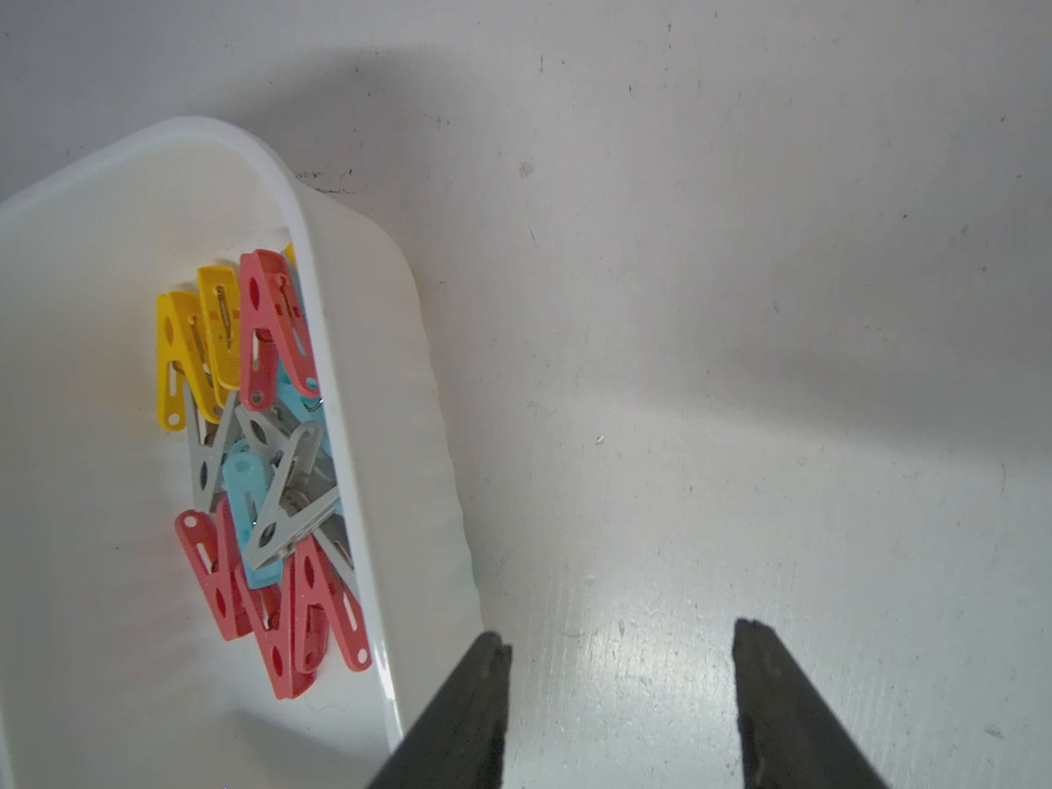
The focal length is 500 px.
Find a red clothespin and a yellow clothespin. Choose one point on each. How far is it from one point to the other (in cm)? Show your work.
Red clothespin: at (272, 314), depth ≈ 18.3 cm
Yellow clothespin: at (218, 283), depth ≈ 20.4 cm
Difference in the image plane ≈ 3.7 cm
Depth difference = 20.4 − 18.3 = 2.1 cm
Straight-line distance = √(difference in the image plane² + depth difference²) = √(3.7² + 2.1²) = 4.3 cm
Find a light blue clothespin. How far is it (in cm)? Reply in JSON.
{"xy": [248, 476], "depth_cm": 18.9}
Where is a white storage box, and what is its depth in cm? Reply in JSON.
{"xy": [123, 693], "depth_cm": 18.8}
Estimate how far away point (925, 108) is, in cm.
14.9
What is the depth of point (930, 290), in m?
0.149
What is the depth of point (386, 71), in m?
0.193
